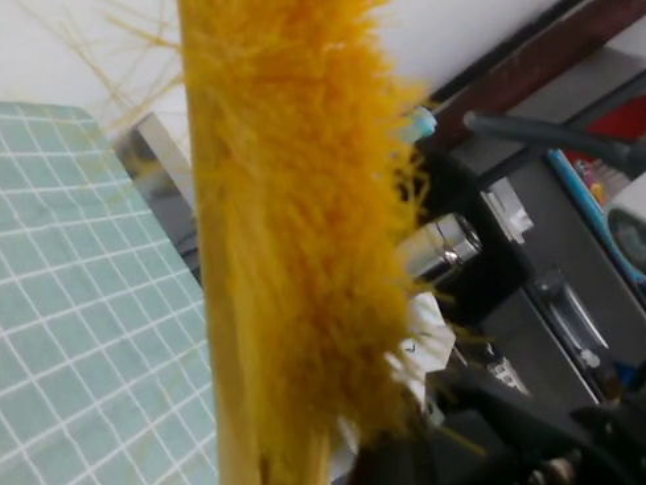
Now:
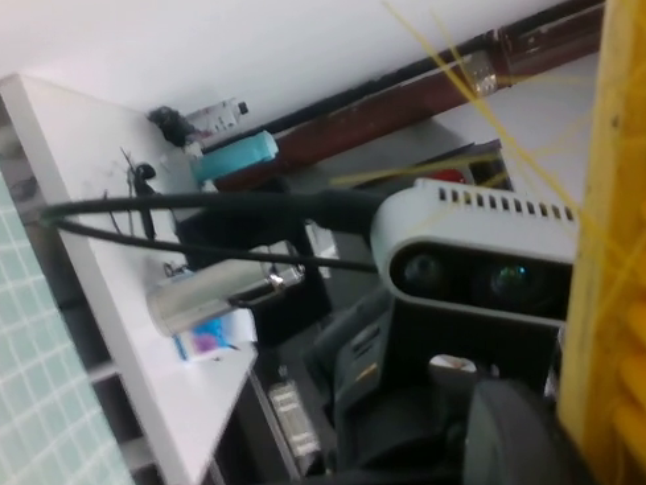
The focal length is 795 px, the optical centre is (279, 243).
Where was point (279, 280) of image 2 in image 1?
[454, 256]
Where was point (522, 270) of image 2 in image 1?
moved
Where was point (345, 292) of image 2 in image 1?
[548, 253]
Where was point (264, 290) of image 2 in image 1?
[442, 268]
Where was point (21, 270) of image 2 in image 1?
[184, 298]
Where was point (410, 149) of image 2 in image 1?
[587, 86]
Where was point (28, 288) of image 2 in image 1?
[193, 313]
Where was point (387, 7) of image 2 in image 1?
out of view
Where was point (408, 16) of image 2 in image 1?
out of view
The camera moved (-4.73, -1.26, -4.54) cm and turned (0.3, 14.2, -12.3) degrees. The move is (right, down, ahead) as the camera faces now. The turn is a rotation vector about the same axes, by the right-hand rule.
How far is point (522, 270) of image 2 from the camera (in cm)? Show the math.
Same point in image 1: it moved, so can't triangulate
Depth by eye ≈ 21.2 cm
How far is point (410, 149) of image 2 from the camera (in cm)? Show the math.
Same point in image 1: (587, 86)
Lens distortion: small
Without the rotation = (587, 86) rotated by (-0.3, -14.2, 12.3) degrees = (401, 145)
Parallax in x = 401 − 410 = -9 px, too small to triangulate
Depth by eye ≈ 298.1 cm
